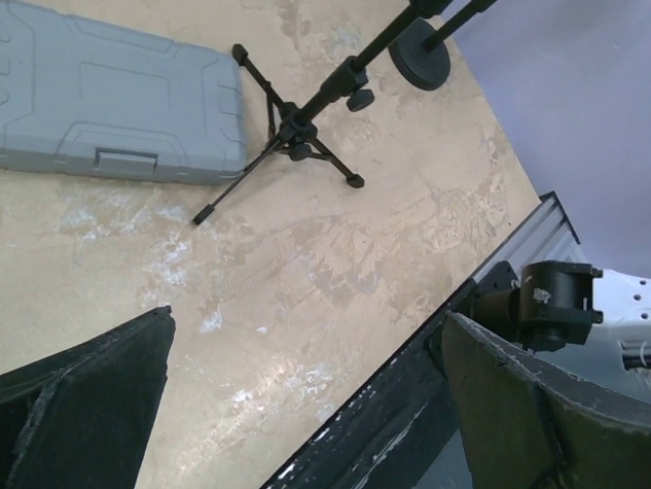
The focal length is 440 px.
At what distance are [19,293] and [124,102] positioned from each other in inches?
6.34

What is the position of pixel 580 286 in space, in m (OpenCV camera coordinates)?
(0.250, 0.041, 0.425)

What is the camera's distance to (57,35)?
32.7cm

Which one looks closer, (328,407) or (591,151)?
(328,407)

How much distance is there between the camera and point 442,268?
0.56 meters

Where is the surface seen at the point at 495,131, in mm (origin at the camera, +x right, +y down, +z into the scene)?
(268, -178, 692)

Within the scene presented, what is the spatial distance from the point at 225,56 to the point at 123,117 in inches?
4.58

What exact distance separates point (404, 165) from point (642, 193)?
366 mm

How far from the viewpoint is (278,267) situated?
0.43 meters

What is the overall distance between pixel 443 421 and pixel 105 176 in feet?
1.37

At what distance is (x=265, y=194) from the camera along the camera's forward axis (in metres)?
0.45

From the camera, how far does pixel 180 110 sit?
365mm

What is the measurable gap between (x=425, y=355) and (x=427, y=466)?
4.54 inches

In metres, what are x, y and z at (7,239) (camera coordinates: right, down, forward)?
(-0.231, -0.004, 0.322)

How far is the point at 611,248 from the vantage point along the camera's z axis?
69.6cm

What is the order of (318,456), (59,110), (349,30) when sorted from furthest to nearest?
(349,30) > (318,456) > (59,110)

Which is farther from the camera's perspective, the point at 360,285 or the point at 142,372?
the point at 360,285

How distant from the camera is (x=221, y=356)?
38.3 centimetres

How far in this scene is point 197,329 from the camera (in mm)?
379

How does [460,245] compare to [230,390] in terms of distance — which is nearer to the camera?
[230,390]

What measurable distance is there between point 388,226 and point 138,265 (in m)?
0.28

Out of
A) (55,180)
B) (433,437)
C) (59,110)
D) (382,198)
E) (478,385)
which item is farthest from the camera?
(382,198)

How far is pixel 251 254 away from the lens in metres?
0.42
